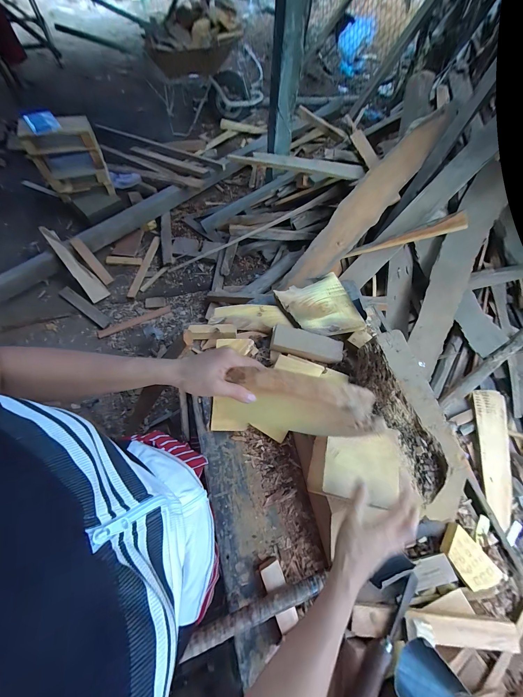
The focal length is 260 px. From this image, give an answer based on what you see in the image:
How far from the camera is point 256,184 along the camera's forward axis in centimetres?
204.3

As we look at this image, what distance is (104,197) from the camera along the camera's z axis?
1.678 meters

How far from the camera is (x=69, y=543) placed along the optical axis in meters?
0.152

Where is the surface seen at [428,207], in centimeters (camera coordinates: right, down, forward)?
(78.4, -66.4, 123.4)

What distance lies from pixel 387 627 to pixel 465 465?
13.69 inches

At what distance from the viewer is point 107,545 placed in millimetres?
168

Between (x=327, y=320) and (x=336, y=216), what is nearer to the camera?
(x=327, y=320)

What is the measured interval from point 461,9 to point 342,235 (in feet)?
4.873

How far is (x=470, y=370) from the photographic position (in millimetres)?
1341

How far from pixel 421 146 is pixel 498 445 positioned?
1456 mm

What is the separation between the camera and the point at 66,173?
150.4 cm

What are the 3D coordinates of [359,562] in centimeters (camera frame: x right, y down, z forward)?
(12.3, 27.0, 33.1)

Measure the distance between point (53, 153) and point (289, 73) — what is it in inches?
50.02

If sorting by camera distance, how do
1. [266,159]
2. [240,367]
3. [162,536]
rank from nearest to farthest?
[162,536], [240,367], [266,159]

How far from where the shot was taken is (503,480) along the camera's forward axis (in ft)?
3.791

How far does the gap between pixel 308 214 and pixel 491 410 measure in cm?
143.5

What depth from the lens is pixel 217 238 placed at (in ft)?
5.658

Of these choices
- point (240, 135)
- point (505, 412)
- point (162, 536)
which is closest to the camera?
point (162, 536)

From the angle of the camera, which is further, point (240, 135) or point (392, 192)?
point (240, 135)

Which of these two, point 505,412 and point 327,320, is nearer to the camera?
point 327,320

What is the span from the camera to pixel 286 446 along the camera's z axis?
0.691 meters

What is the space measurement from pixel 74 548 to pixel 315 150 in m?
2.870

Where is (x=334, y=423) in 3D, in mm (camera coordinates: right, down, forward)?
(108, 110, 386)
